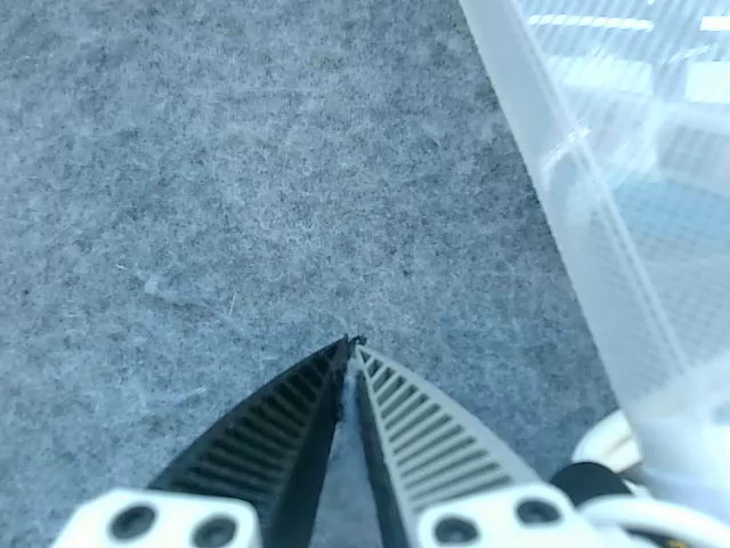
Tell me how much more distant the spot at pixel (535, 315) is than the spot at pixel (273, 502). (in meters)
=> Along the optical axis, the spot at pixel (535, 315) is offset behind the spot at pixel (273, 502) by 0.049 m.
Which one is less deep in the scene, the spot at pixel (300, 429) or the spot at pixel (368, 204)?
=> Comparing the spot at pixel (300, 429) with the spot at pixel (368, 204), the nearer to the camera is the spot at pixel (300, 429).
Estimate the distance from the camera to the spot at pixel (259, 346). (in meters)
=> Seen from the camera, the spot at pixel (259, 346) lies at a depth of 0.147 m.
How far is the spot at pixel (300, 429) from the spot at pixel (535, 315), in meters?
=> The Euclidean distance from the spot at pixel (300, 429) to the spot at pixel (535, 315) measures 0.065 m.
Can you measure the spot at pixel (69, 298) to the spot at pixel (23, 83), in meters?
=> Between the spot at pixel (69, 298) and the spot at pixel (23, 83), the distance is 0.077 m.
At what distance from the camera does the spot at pixel (69, 298) appear, in meters?
=> The range from the camera to the spot at pixel (69, 298) is 0.165 m.
